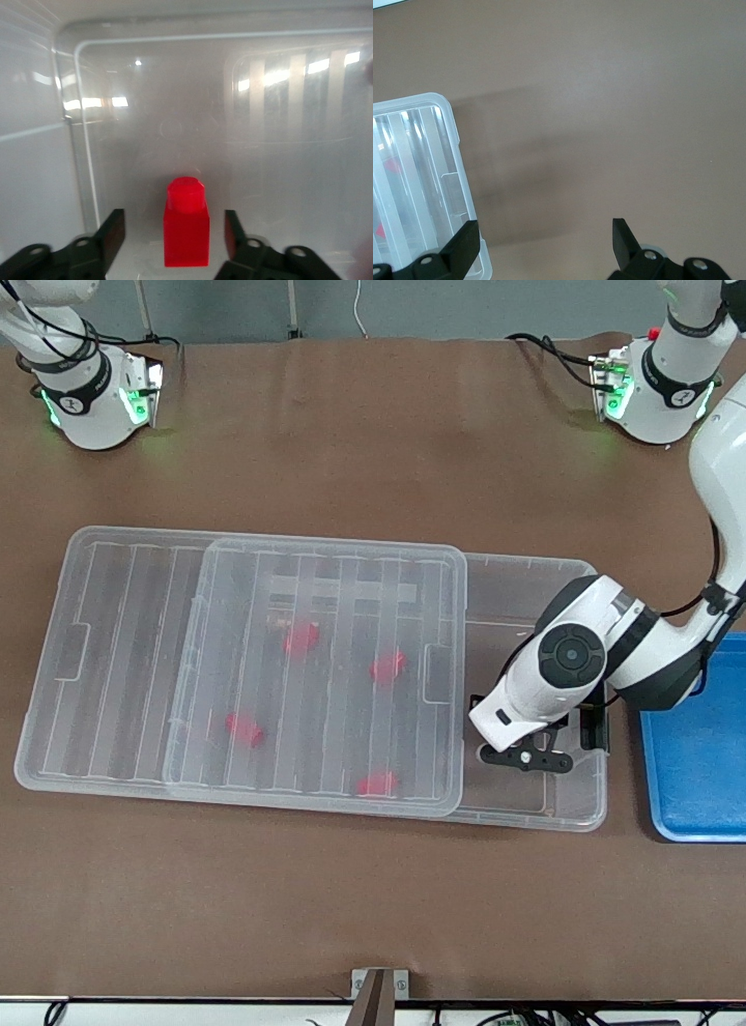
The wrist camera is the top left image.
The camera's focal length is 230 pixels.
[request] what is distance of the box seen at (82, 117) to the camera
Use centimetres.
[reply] 17.3 cm
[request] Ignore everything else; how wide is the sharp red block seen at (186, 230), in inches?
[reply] 1.2 in
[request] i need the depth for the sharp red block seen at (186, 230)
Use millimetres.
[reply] 149 mm
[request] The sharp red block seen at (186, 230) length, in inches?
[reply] 2.4 in
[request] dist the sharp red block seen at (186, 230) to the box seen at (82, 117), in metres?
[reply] 0.114 m
